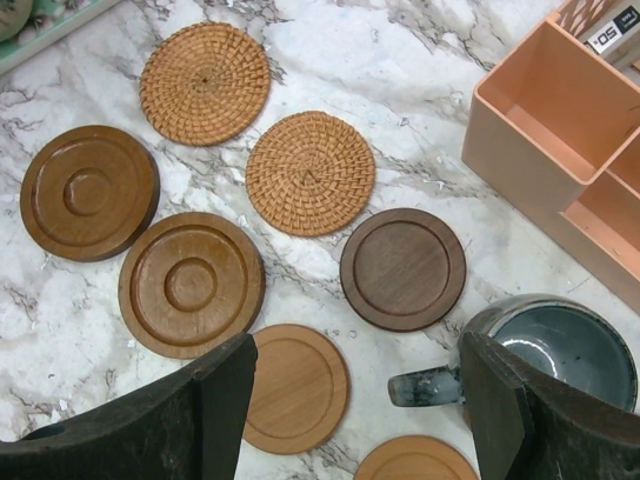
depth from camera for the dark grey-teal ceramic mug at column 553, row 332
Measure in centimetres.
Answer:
29.0 centimetres
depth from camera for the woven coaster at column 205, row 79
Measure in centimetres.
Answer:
37.0 centimetres
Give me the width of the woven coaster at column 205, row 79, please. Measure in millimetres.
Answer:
106 millimetres
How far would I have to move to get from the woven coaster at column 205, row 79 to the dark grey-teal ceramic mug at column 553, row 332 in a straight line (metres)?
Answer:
0.326 metres
